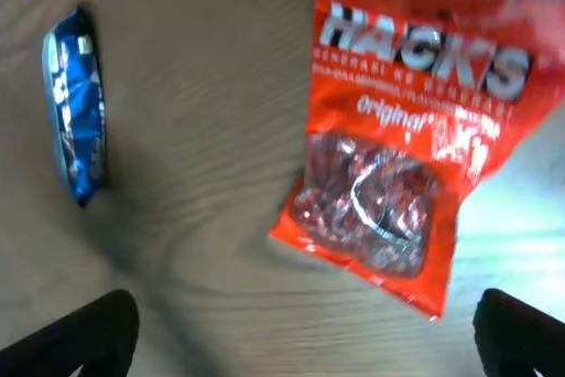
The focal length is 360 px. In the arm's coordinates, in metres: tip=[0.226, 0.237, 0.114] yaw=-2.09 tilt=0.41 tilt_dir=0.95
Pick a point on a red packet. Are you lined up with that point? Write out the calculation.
Red packet: pixel (393, 157)
Going straight down, the gripper lands at: (379, 192)
Gap right in the image ≈ 0.005 m
Gap up in the image ≈ 0.019 m
Image right, in the arm's axes = (cos(yaw), sin(yaw)) = (cos(-2.09), sin(-2.09)) = (-0.496, -0.868)
Image up, in the arm's axes = (-sin(yaw), cos(yaw)) = (0.868, -0.496)
Move = gap right × image right + gap up × image up = 0.005 × (-0.496, -0.868) + 0.019 × (0.868, -0.496) = (0.014, -0.014) m
Goal = tip + move = (0.226, 0.237) + (0.014, -0.014) = (0.240, 0.223) m
Distance to move = √(0.014² + (-0.014)²) = 0.01980 m
Lined up (within 0.02 m)? 0.01980 < 0.02, so yes
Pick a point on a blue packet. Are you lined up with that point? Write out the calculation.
Blue packet: pixel (74, 101)
Going straight down, the gripper lands at: (379, 192)
Gap right in the image ≈ -0.225 m
Gap up in the image ≈ 0.028 m
Image right, in the arm's axes = (cos(yaw), sin(yaw)) = (cos(-2.09), sin(-2.09)) = (-0.496, -0.868)
Image up, in the arm's axes = (-sin(yaw), cos(yaw)) = (0.868, -0.496)
Move = gap right × image right + gap up × image up = -0.225 × (-0.496, -0.868) + 0.028 × (0.868, -0.496) = (0.136, 0.181) m
Goal = tip + move = (0.226, 0.237) + (0.136, 0.181) = (0.362, 0.418) m
Distance to move = √(0.136² + 0.181²) = 0.226 m
Lined up (within 0.02 m)? 0.226 ≥ 0.02, so no
